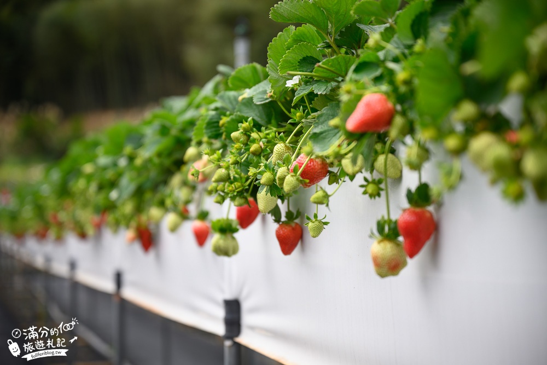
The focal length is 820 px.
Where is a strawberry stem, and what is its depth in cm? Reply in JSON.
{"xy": [385, 179], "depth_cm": 69.7}
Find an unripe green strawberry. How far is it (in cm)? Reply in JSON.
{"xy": [481, 148], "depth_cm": 55.8}
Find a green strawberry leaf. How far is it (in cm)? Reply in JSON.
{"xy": [437, 87], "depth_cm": 58.4}
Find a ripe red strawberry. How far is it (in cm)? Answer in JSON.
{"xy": [415, 229], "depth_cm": 67.6}
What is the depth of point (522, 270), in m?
0.625
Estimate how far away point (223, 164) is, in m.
0.898
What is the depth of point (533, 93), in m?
0.554
